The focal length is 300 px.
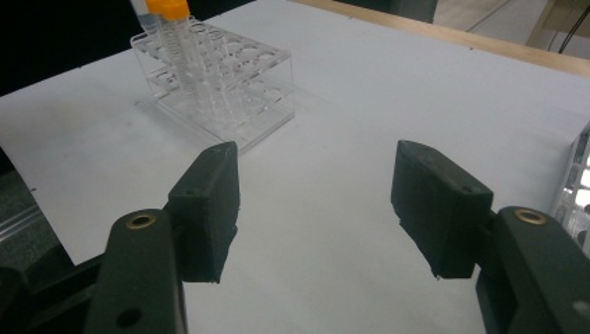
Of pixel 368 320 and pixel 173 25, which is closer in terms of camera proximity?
pixel 368 320

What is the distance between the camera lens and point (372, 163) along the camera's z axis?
271 millimetres

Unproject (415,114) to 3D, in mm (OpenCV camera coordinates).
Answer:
(127, -55, 317)

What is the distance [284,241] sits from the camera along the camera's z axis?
8.69 inches

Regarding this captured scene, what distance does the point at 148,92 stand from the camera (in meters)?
0.374

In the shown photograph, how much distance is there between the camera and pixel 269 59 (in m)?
0.268

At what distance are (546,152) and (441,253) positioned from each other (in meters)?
0.268

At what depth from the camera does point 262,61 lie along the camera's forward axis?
26.6cm

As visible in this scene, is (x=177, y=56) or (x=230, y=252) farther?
(x=177, y=56)

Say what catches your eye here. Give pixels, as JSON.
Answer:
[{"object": "clear rack", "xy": [237, 89]}]

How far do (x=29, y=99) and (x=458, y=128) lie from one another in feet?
1.651

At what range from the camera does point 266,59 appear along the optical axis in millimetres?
269

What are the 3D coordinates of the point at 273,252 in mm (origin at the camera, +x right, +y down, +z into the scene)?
(-15, 61, 215)

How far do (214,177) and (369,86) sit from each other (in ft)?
1.031

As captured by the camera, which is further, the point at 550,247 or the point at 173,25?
the point at 173,25

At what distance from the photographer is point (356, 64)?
396mm

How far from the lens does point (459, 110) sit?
318 millimetres

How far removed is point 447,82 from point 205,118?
11.05 inches
